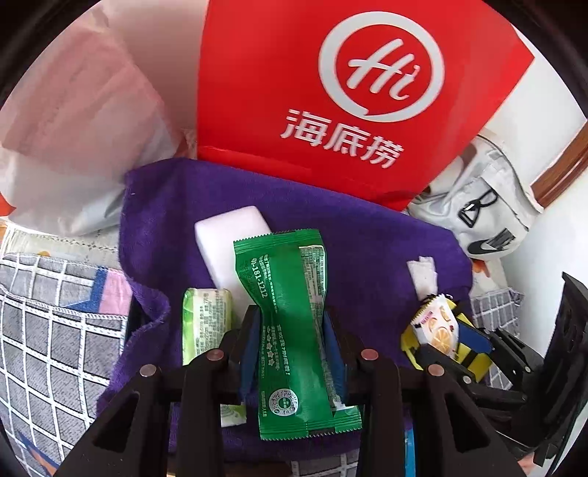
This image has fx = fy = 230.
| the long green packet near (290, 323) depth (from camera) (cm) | 11.1 |
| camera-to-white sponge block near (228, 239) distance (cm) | 15.0 |
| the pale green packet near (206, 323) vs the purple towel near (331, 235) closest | pale green packet |
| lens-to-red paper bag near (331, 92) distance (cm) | 11.5 |
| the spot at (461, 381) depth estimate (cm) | 10.0 |
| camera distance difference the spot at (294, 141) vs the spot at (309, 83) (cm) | 4.5 |
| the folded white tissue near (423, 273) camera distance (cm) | 22.4 |
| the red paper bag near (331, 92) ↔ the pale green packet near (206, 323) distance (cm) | 15.4 |
